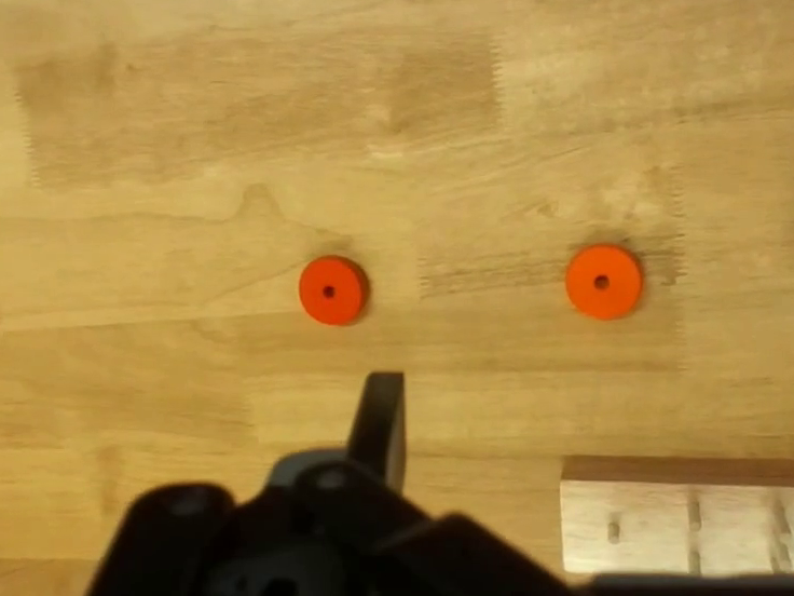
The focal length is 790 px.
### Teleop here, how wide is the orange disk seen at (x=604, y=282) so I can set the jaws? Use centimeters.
3.7 centimeters

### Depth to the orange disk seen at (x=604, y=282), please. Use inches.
15.4 inches

